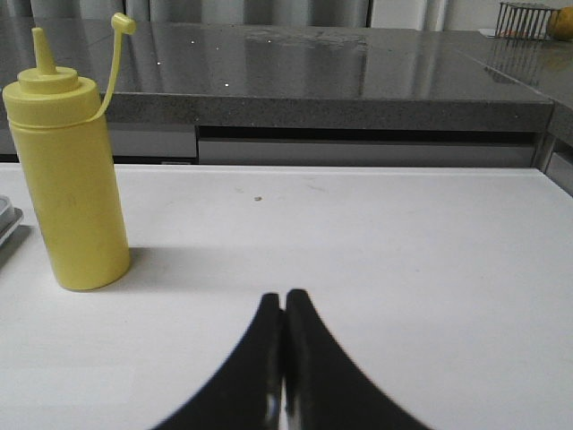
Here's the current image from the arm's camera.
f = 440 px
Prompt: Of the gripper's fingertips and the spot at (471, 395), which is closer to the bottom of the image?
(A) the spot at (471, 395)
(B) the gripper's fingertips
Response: A

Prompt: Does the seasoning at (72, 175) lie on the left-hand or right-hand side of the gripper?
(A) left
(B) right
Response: A

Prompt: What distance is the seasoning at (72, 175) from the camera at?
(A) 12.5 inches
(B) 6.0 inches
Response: A

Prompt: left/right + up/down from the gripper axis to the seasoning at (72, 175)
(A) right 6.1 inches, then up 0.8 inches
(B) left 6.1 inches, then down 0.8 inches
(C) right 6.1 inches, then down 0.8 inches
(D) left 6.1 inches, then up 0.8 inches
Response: B

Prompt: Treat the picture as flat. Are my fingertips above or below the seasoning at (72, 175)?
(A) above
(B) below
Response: B

